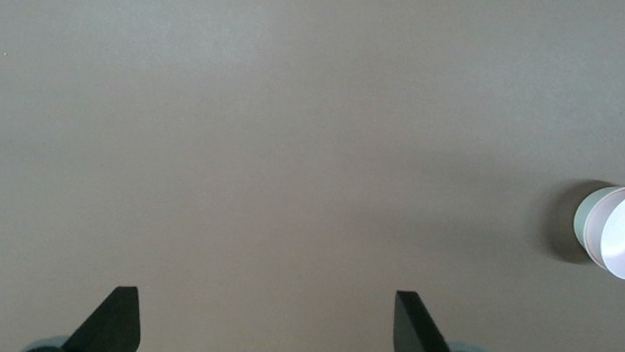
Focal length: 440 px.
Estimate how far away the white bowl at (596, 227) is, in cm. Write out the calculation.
Actual span ~ 11.0 cm
Edge pixels: (611, 186), (611, 274)
Apparent span = 274 - 186 = 88 px
Depth = focal length * actual span / apparent span = 440 * 11.0 / 88 = 55.0 cm
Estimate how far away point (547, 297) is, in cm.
61.3
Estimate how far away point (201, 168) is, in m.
0.623
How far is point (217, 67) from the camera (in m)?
0.601
